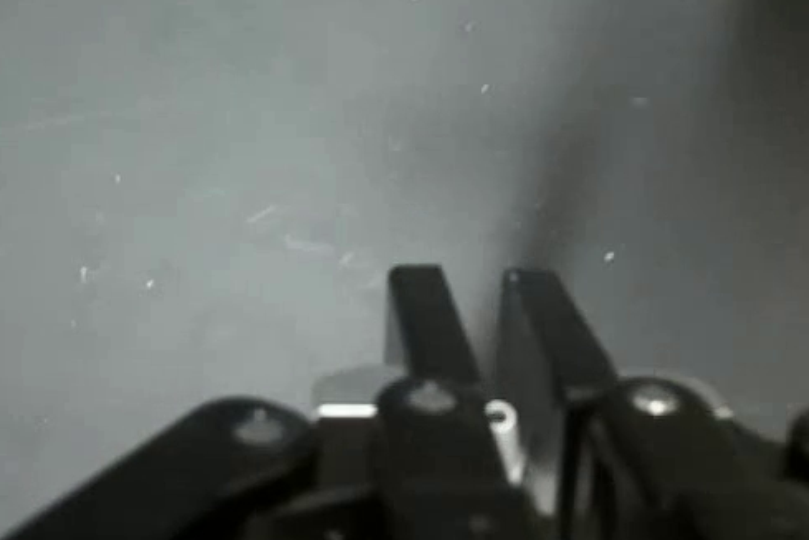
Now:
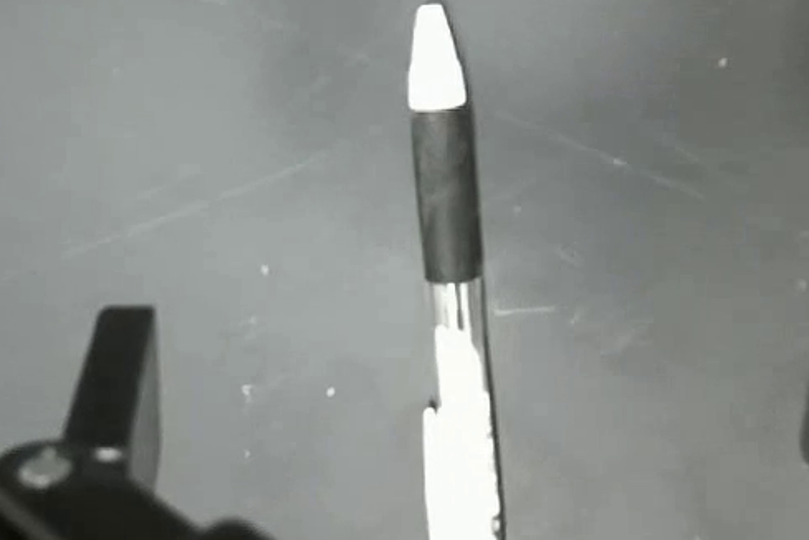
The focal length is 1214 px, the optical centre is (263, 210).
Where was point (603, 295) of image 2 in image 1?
[367, 247]
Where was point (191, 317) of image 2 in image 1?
[49, 204]
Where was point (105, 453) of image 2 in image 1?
on the gripper
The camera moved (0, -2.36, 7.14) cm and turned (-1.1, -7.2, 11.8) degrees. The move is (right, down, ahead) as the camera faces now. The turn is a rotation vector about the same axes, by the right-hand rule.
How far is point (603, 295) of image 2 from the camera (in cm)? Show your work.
Match in image 1: (367, 247)
Lens distortion: small
Corrected for the turn = (367, 247) rotated by (1.1, 7.2, -11.8) degrees = (525, 186)
Disparity in y = 186 - 295 = -109 px
Pixels from centre = 186 - 210 = -24 px
Depth = (focal length * move down - pixels from centre * move ahead) / disparity = (1214 * (-2.36) - (-24) * 7.14) / (-109) = (-2865.04 - (-171.36)) / (-109) = -2693.68 / (-109) = 24.7 cm
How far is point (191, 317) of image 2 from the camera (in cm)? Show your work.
Match in image 1: (49, 204)
Lens distortion: small
Corrected for the turn = (49, 204) rotated by (1.1, 7.2, -11.8) degrees = (203, 209)
Disparity in y = 209 - 317 = -108 px
Pixels from centre = 209 - 210 = -1 px
Depth = (focal length * move down - pixels from centre * move ahead) / disparity = (1214 * (-2.36) - (-1) * 7.14) / (-108) = (-2865.04 - (-7.14)) / (-108) = -2857.9 / (-108) = 26.5 cm
